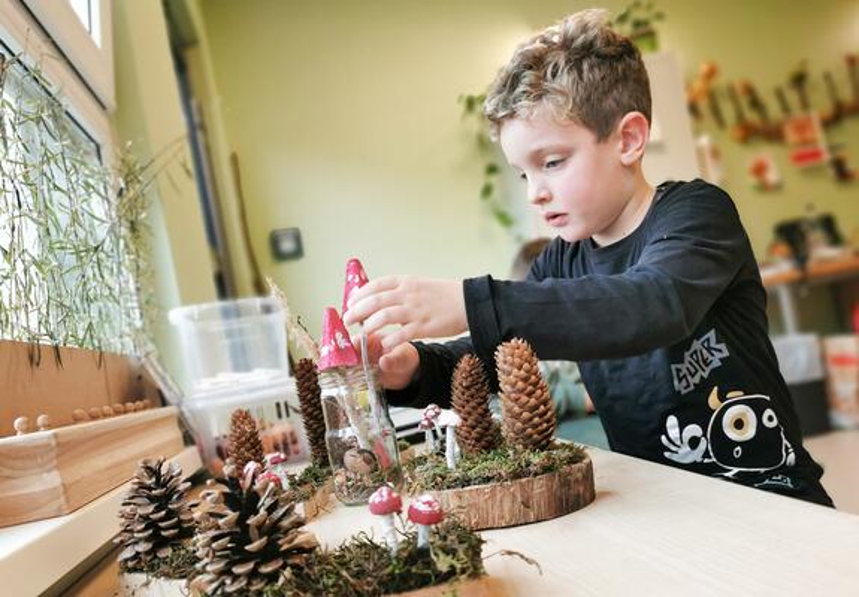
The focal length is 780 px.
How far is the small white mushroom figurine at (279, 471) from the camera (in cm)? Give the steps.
Edge pixels: (279, 451), (283, 488)
Real span: about 3.9 cm
Span in the image = sqrt((283 - 279)^2 + (488 - 451)^2) = 37 px
Depth = focal length * real span / span in the image = 780 * 3.9 / 37 = 82.2 cm
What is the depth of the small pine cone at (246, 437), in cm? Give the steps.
Edge pixels: (236, 409), (250, 462)
Real span: about 6.0 cm
Span in the image = sqrt((250 - 236)^2 + (462 - 409)^2) = 55 px
Depth = focal length * real span / span in the image = 780 * 6.0 / 55 = 85.1 cm
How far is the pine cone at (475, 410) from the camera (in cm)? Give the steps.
Edge pixels: (463, 356), (486, 451)
Real span: about 9.1 cm
Span in the image = sqrt((486 - 463)^2 + (451 - 356)^2) = 98 px
Depth = focal length * real span / span in the image = 780 * 9.1 / 98 = 72.4 cm
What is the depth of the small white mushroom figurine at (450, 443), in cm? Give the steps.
Edge pixels: (449, 409), (449, 468)
Real span: about 5.3 cm
Span in the image = 468 - 409 = 59 px
Depth = focal length * real span / span in the image = 780 * 5.3 / 59 = 70.1 cm
